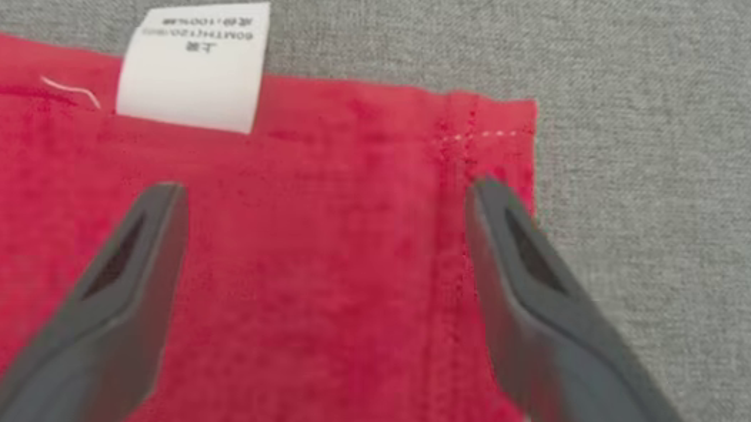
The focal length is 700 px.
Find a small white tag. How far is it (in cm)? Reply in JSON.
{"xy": [193, 67], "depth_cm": 13.9}
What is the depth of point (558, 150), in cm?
15.1
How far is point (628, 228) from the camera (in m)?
0.15
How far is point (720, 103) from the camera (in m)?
0.16
